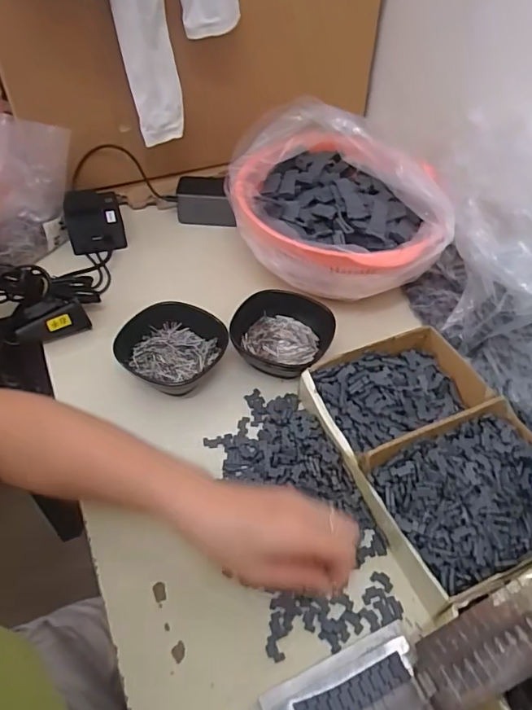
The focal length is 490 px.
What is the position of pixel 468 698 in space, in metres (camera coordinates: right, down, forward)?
(0.134, 0.226, 0.325)

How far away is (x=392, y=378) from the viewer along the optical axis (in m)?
0.518

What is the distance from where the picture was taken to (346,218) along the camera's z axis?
23.40 inches

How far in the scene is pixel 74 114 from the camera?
64.9 centimetres

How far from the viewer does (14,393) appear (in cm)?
39.6

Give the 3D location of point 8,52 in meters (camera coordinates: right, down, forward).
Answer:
(-0.304, -0.356, 0.581)

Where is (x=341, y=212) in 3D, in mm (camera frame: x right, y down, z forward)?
(91, -172, 595)

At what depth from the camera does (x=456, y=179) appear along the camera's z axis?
1.802 ft

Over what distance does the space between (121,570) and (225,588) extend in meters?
0.086

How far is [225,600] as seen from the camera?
39.3cm

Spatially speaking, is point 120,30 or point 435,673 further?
point 120,30

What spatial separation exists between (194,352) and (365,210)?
0.269 meters

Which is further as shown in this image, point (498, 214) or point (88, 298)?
point (88, 298)

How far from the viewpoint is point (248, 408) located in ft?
1.688

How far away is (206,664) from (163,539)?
101 millimetres

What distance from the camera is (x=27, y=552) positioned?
1083 mm

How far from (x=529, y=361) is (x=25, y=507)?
1086mm

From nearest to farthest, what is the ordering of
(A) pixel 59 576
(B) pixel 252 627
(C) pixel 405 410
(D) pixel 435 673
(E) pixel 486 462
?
(D) pixel 435 673 → (B) pixel 252 627 → (E) pixel 486 462 → (C) pixel 405 410 → (A) pixel 59 576

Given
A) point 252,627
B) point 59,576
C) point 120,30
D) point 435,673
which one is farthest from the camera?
point 59,576

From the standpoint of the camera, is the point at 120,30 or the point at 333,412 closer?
the point at 333,412

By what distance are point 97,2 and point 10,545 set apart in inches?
41.30

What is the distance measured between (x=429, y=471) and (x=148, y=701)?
0.279 meters

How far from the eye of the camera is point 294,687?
0.346 m
